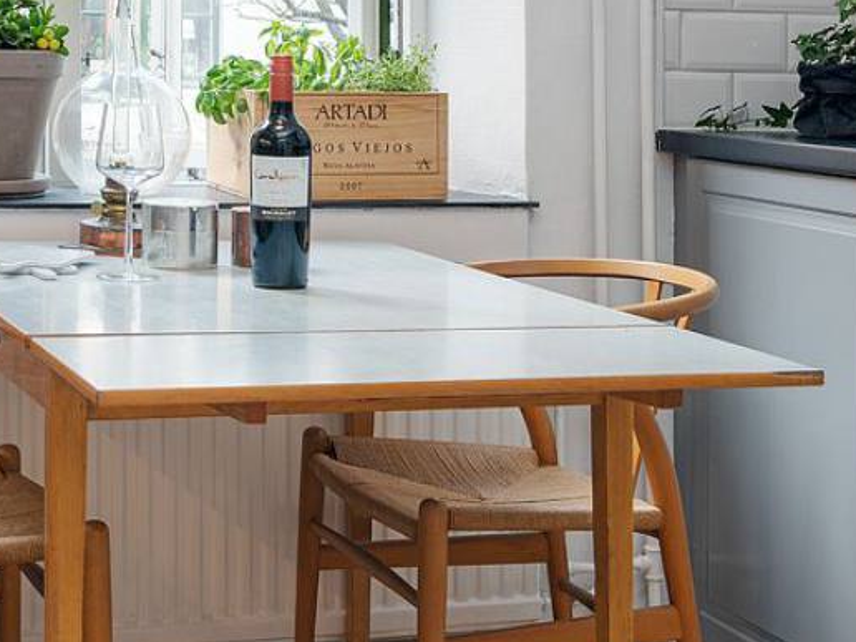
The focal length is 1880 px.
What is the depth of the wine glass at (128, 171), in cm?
283.4
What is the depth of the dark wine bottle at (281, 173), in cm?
266.2
